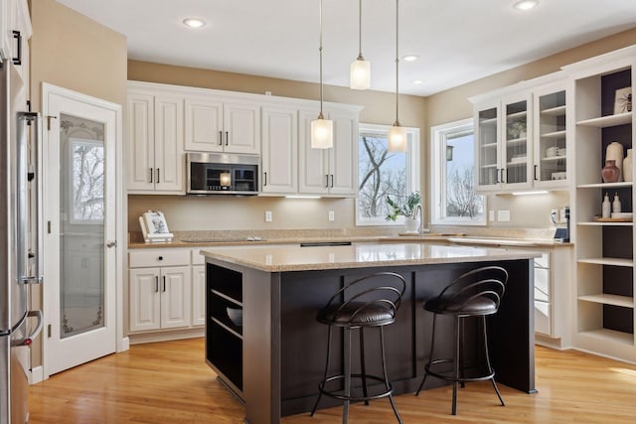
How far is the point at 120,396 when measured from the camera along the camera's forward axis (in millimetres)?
3271

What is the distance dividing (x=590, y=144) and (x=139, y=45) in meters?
4.15

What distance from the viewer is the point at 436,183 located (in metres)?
6.64

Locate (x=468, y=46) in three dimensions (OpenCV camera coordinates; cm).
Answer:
(140, -155, 477)

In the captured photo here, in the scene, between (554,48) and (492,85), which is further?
(492,85)

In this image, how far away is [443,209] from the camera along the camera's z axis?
21.7 ft

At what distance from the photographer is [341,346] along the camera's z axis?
3.11 metres

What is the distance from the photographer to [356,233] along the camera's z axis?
6.27 meters

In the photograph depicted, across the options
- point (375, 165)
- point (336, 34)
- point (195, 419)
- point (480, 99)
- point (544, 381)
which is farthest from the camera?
point (375, 165)

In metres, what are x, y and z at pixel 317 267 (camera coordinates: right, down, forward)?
(0.00, 0.29, 2.63)

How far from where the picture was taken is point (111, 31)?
14.1 feet

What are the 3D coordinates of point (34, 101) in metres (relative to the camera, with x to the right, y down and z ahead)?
(-2.00, -0.78, 3.61)

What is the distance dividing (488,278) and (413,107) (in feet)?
11.8

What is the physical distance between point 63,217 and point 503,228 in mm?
4291

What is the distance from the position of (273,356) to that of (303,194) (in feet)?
10.6

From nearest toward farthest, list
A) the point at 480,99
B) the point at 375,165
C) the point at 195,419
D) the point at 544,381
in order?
the point at 195,419 < the point at 544,381 < the point at 480,99 < the point at 375,165

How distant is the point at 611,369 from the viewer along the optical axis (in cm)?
383

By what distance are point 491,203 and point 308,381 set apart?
141 inches

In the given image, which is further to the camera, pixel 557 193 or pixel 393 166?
pixel 393 166

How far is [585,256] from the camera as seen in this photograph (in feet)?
14.6

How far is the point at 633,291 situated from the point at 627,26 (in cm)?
218

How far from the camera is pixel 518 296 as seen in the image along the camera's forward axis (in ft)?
11.3
